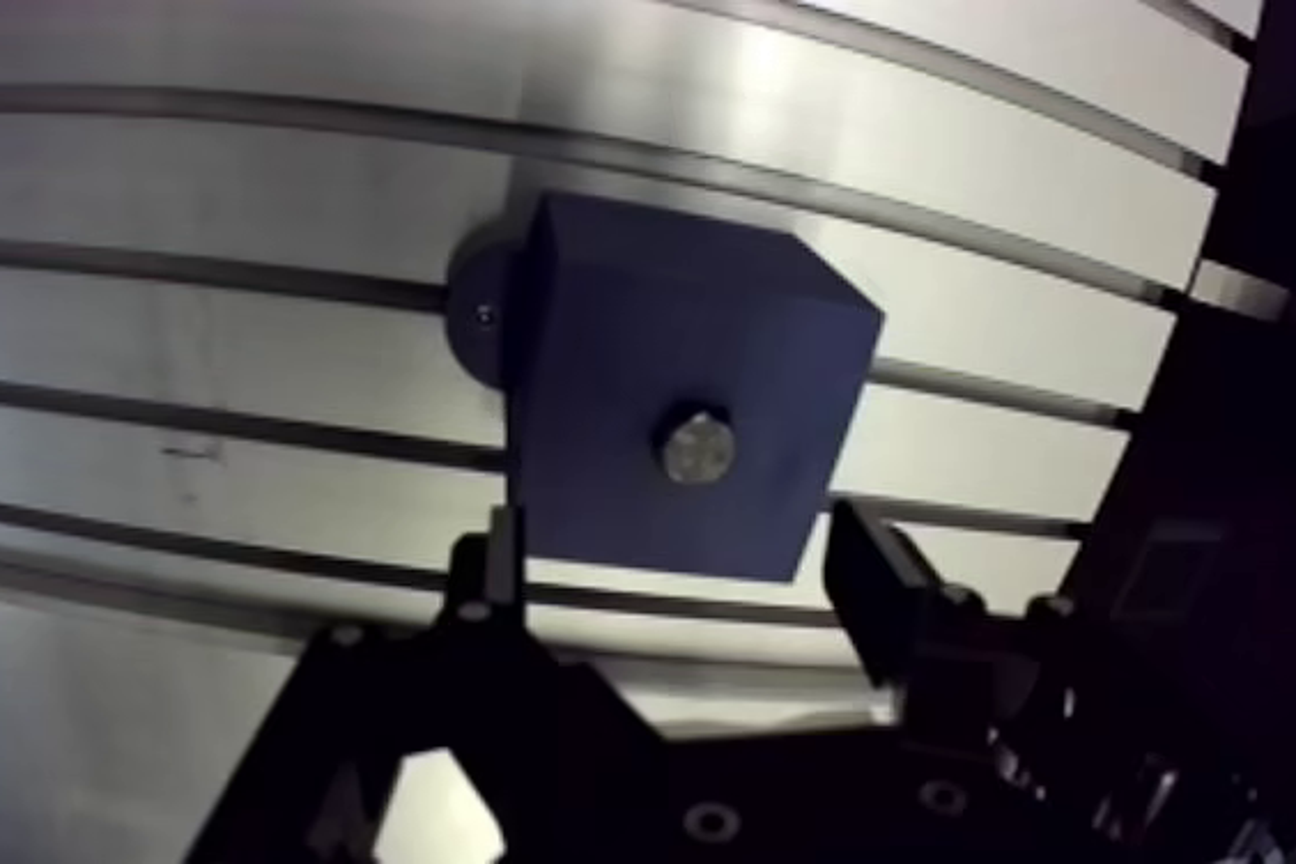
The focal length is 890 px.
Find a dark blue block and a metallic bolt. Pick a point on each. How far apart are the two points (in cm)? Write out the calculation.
Dark blue block: pixel (591, 345), depth ≈ 18.8 cm
Metallic bolt: pixel (690, 444), depth ≈ 19.4 cm
Difference across the image ≈ 3.1 cm
Depth difference = 19.4 - 18.8 = 0.6 cm
Distance = √(difference across the image² + depth difference²) = √(3.1² + 0.6²) = 3.2 cm
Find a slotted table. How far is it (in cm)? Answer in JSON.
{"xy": [132, 345], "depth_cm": 25.7}
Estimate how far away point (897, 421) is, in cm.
27.6
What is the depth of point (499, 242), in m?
0.241
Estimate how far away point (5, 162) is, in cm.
22.7
